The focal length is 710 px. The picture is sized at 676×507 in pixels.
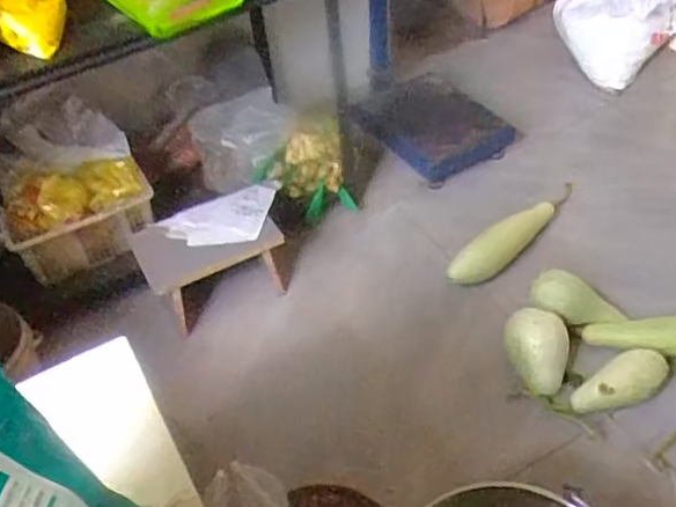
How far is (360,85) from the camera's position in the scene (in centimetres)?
211.8

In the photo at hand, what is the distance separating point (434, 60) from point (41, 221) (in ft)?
4.392

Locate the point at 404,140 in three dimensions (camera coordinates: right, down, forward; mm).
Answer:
(199, -338, 2140)

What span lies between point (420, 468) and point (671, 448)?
54.1 cm

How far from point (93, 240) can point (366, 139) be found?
2.669 feet

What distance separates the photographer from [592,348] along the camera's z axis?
171.3 cm

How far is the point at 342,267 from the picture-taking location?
185.7 cm

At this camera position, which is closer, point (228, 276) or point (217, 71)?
point (228, 276)

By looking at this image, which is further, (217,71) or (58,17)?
(217,71)

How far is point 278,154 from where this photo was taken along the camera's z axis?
1937mm

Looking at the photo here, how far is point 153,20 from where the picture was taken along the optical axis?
142.0cm

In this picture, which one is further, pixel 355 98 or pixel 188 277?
pixel 355 98

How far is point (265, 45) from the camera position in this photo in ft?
6.420

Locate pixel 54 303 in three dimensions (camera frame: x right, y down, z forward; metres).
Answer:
(-0.756, 0.134, 1.887)

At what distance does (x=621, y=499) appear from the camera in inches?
55.89

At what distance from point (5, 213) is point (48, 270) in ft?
0.600

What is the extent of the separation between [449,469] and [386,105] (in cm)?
105.3

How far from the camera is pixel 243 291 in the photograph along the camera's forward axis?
1727 millimetres

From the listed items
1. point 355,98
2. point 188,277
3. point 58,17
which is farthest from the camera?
point 355,98

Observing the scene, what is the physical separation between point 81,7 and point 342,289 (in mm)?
926

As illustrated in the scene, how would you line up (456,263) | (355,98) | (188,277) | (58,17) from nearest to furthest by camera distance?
(58,17) < (188,277) < (456,263) < (355,98)

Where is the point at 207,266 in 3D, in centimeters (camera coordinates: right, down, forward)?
(-31.1, 3.2, 169.4)

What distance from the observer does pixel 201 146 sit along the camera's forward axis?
6.246 feet
